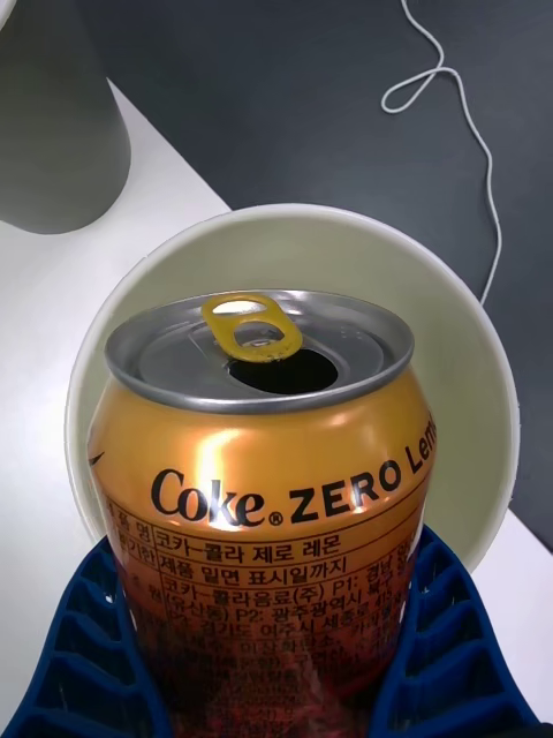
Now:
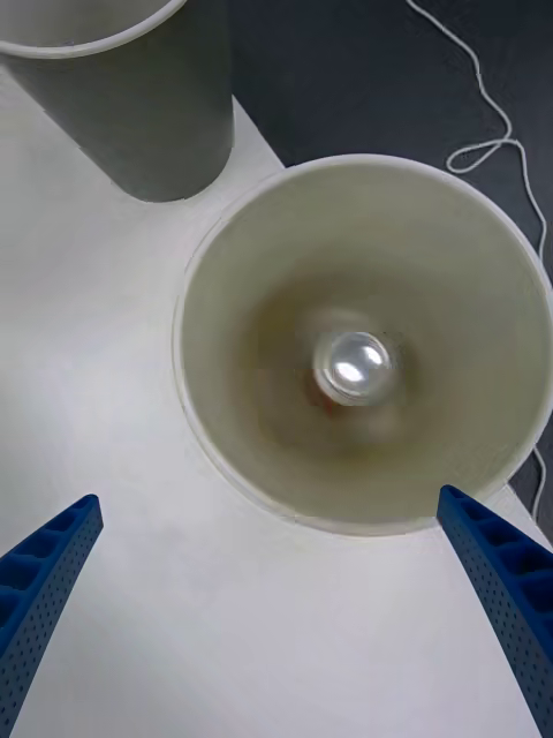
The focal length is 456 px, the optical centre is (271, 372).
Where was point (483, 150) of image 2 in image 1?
[418, 82]
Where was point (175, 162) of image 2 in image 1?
[61, 194]
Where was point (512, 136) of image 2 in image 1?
[445, 63]
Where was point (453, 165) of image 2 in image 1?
[389, 105]
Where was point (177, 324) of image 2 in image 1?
[70, 450]
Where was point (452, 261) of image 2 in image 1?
[383, 298]
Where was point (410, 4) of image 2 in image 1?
out of view
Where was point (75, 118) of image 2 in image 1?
out of view
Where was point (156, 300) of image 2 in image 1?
[79, 345]
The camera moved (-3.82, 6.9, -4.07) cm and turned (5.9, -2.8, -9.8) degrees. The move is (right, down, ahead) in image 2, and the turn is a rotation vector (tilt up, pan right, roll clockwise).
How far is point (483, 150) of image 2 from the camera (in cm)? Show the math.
In image 1: (418, 82)
Lens distortion: small
With the camera's turn undone = (418, 82) rotated by (-5.9, 2.8, 9.8) degrees = (476, 169)
Disparity in y = 169 - 150 = 19 px
Pixels from centre = 169 - 372 = -203 px
Depth = (focal length · move down - pixels from centre · move ahead) / disparity = (456 · 6.9 - (-203) · (-4.07)) / 19 = (3146.4 - 826.21) / 19 = 2320.19 / 19 = 122.1 cm
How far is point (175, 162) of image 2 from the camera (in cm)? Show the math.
In image 1: (61, 194)
Lens distortion: small
With the camera's turn undone = (61, 194) rotated by (-5.9, 2.8, 9.8) degrees = (122, 220)
Disparity in y = 220 - 162 = 58 px
Pixels from centre = 220 - 372 = -152 px
Depth = (focal length · move down - pixels from centre · move ahead) / disparity = (456 · 6.9 - (-152) · (-4.07)) / 58 = (3146.4 - 618.64) / 58 = 2527.76 / 58 = 43.6 cm
